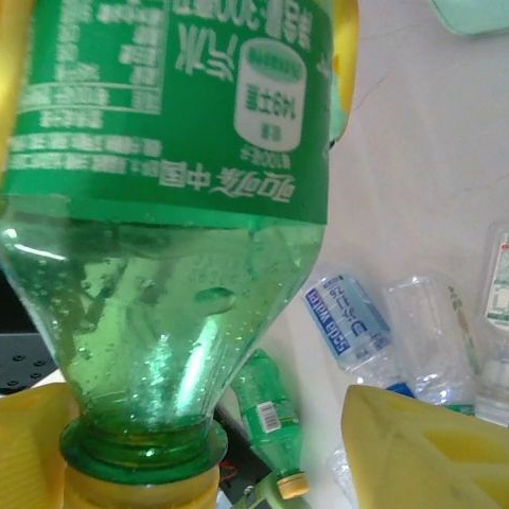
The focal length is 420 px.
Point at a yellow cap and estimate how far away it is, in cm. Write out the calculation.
Pixel: (294, 487)
Endpoints: (280, 490), (306, 482)
Span in pixels = √((306 - 280)² + (490 - 482)²) = 27 px
Actual span ≈ 2.9 cm
Depth = focal length · actual span / span in pixels = 420 · 2.9 / 27 = 45.1 cm
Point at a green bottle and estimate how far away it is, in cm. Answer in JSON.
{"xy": [159, 220], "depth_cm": 5.5}
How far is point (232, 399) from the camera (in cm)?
56.7
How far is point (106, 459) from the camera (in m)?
0.07
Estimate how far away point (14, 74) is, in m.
0.06
